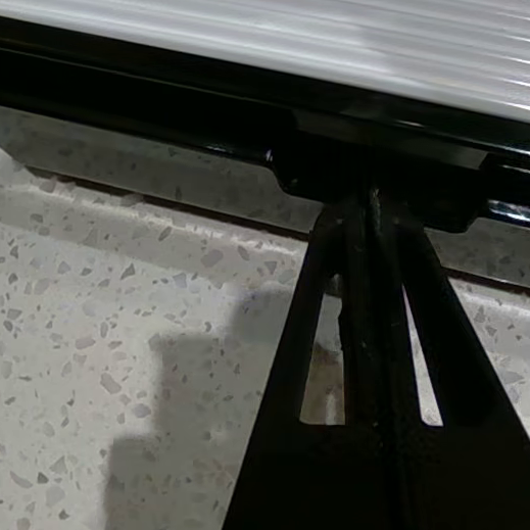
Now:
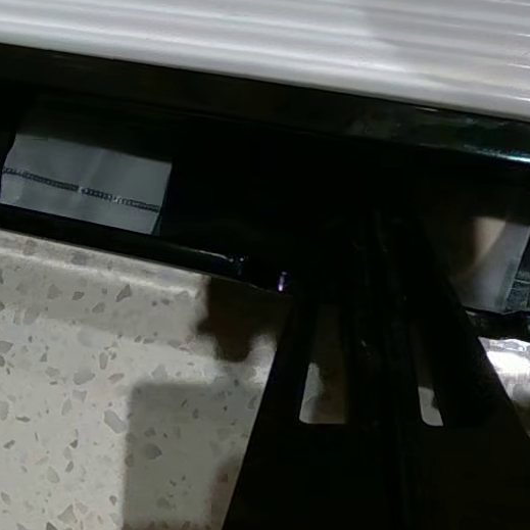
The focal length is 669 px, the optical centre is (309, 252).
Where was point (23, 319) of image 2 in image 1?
[34, 289]
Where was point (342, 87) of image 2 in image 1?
[340, 81]
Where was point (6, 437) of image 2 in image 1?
[8, 394]
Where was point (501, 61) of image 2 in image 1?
[461, 70]
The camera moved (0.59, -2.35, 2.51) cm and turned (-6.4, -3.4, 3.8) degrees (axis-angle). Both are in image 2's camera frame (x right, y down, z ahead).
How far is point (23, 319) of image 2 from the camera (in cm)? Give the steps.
In image 1: (34, 289)
Lens distortion: small
Corrected for the turn = (34, 289) rotated by (6.4, 3.4, -3.8) degrees = (80, 231)
Disparity in y = 231 - 319 = -88 px
Pixels from centre = 231 - 252 = -21 px
Depth = (focal length * move down - pixels from centre * move ahead) / disparity = (669 * (-2.35) - (-21) * 2.51) / (-88) = (-1572.15 - (-52.71)) / (-88) = -1519.44 / (-88) = 17.3 cm
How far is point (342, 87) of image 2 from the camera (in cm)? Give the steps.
In image 1: (340, 81)
Lens distortion: small
Corrected for the turn = (340, 81) rotated by (6.4, 3.4, -3.8) degrees = (367, -5)
Disparity in y = -5 - 87 = -92 px
Pixels from centre = -5 - 252 = -257 px
Depth = (focal length * move down - pixels from centre * move ahead) / disparity = (669 * (-2.35) - (-257) * 2.51) / (-92) = (-1572.15 - (-645.07)) / (-92) = -927.08 / (-92) = 10.1 cm
